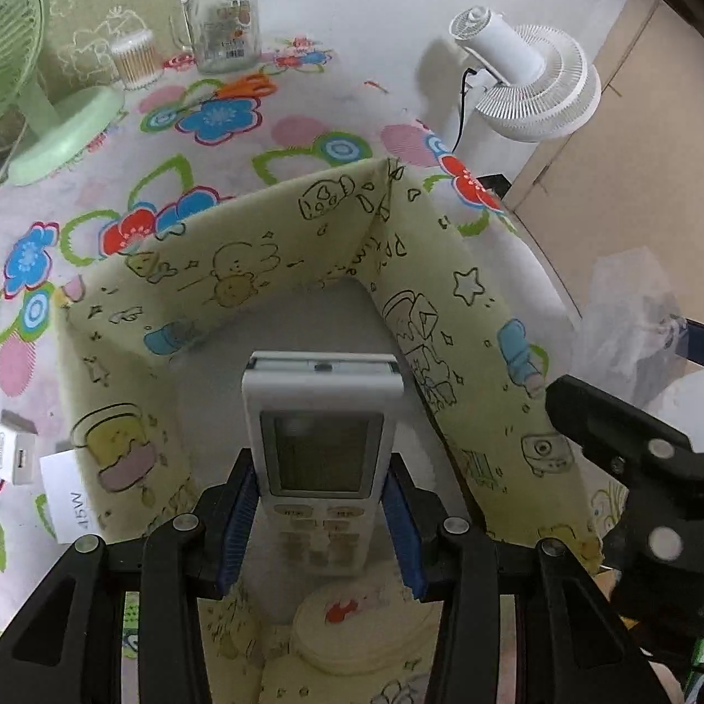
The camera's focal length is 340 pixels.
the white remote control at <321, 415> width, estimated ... 1.6 inches
